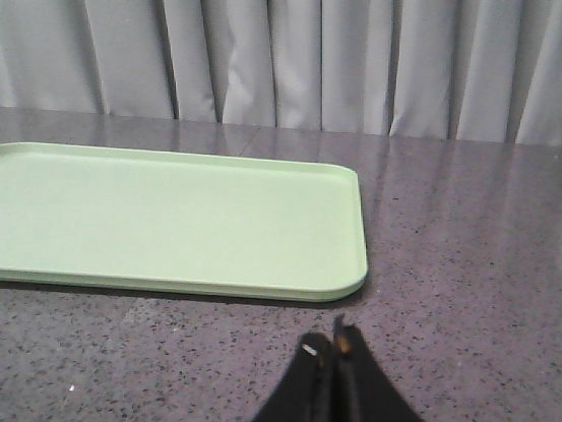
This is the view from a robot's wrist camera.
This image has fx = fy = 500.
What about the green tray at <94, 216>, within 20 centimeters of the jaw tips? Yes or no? No.
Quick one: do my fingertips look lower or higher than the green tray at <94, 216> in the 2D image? Lower.
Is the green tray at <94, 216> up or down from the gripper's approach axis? Down.
